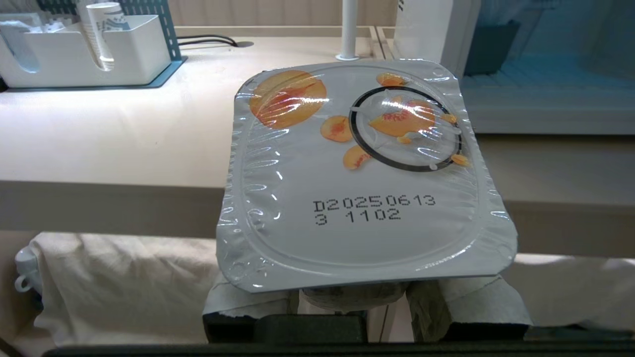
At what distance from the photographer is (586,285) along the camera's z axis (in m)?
0.61

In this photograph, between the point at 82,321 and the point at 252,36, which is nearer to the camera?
the point at 82,321

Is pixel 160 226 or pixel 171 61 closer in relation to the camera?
pixel 160 226

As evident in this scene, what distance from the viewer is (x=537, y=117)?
420 mm

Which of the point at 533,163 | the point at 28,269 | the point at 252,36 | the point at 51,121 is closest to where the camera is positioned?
the point at 533,163

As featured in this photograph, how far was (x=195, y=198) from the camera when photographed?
1.258 ft

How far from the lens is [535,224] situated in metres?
0.38

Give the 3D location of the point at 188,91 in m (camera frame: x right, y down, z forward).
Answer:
(-0.241, -0.163, 0.599)

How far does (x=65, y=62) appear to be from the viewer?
0.59 m

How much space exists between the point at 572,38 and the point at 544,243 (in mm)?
392

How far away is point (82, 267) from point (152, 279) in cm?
16.1

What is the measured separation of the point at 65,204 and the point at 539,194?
57.0cm

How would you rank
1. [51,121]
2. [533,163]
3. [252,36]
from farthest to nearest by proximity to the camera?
[252,36]
[51,121]
[533,163]

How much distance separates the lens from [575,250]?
40.4 cm

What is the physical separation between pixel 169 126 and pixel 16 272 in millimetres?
571

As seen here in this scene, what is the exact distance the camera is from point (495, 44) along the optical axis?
466mm

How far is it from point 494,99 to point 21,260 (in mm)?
956

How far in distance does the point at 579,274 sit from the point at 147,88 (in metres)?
0.89

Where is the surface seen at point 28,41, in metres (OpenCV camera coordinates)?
(-0.511, -0.244, 0.569)

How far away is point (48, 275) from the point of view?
0.70m

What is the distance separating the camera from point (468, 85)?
0.46m

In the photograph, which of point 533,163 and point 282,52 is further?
point 282,52

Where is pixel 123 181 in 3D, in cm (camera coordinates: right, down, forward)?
(-23.0, 0.2, 38.2)
